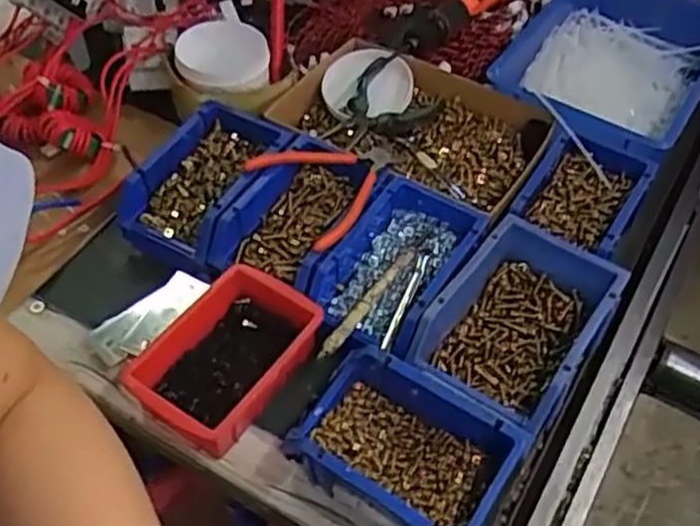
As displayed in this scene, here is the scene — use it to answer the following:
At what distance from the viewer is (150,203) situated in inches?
27.65

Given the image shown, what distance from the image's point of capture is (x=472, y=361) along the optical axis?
61.4 centimetres

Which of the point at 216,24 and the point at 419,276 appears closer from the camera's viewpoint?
the point at 419,276

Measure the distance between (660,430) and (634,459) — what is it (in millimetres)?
38

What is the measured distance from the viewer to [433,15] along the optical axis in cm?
88.0

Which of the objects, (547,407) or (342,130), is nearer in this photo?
(547,407)

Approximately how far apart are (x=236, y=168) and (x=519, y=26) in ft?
1.416

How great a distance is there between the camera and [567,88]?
2.846 ft

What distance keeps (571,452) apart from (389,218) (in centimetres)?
26.7

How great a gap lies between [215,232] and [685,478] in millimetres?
460

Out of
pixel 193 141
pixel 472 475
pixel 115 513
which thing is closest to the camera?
pixel 115 513

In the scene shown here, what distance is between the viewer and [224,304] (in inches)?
25.84

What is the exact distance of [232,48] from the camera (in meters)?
0.772

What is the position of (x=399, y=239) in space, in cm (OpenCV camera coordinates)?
(4.7, -2.2, 68.0)

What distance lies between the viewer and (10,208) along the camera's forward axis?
1.017 feet

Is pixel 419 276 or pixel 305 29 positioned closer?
pixel 419 276

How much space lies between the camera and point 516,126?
776 mm

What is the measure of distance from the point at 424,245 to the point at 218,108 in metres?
0.257

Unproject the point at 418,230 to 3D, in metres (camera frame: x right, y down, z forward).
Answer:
(0.065, -0.031, 0.685)

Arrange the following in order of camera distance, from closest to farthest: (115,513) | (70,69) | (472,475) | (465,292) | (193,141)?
(115,513) < (472,475) < (465,292) < (193,141) < (70,69)

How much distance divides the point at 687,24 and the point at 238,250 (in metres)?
0.599

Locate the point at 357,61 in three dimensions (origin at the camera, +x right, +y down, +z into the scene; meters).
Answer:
(0.009, -0.220, 0.797)

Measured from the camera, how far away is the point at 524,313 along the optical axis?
2.108 ft
